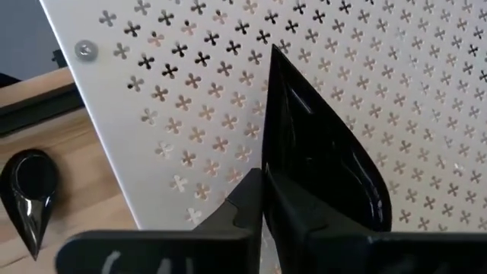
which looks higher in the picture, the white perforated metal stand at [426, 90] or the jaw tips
The white perforated metal stand at [426, 90] is higher in the picture.
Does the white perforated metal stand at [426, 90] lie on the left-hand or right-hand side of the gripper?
Easy: right.
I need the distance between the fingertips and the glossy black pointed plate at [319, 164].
Looks like 0.9 inches.
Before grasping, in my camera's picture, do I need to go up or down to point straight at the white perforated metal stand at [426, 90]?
Direction: up.
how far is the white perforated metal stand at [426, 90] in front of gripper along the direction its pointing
0.9 inches in the pointing direction.
